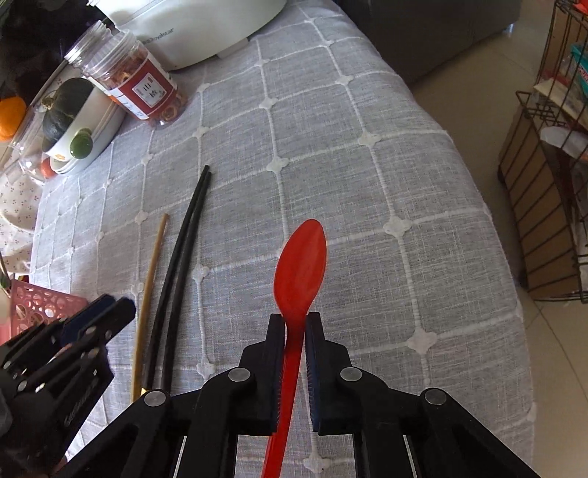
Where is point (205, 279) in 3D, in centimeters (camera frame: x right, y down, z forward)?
(-6.7, 2.4, 19.3)

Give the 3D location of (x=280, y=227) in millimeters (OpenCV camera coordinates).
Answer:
(-10, -13, 186)

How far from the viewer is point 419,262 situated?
0.151 metres

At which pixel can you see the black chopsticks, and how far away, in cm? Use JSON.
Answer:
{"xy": [184, 265], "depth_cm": 20.0}

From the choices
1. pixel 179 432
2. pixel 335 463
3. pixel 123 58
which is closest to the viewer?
pixel 179 432

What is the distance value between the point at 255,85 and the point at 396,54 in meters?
0.351

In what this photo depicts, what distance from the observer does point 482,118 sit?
0.478 m

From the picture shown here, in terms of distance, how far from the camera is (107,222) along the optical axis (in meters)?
0.250

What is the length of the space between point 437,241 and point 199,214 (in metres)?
0.178

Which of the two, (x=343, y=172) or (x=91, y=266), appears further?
(x=91, y=266)

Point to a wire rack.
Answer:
(551,205)

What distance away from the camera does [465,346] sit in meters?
0.126

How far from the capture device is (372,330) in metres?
0.149

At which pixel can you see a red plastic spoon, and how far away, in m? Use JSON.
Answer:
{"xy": [300, 265], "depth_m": 0.123}

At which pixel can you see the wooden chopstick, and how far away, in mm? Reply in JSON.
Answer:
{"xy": [147, 289], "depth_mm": 202}

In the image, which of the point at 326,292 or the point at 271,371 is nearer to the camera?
the point at 271,371

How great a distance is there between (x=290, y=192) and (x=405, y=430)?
164 mm

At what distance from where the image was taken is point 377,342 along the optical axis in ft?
0.479

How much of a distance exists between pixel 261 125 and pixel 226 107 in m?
0.055

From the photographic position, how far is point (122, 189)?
10.07 inches

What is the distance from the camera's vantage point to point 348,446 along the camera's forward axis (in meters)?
0.130
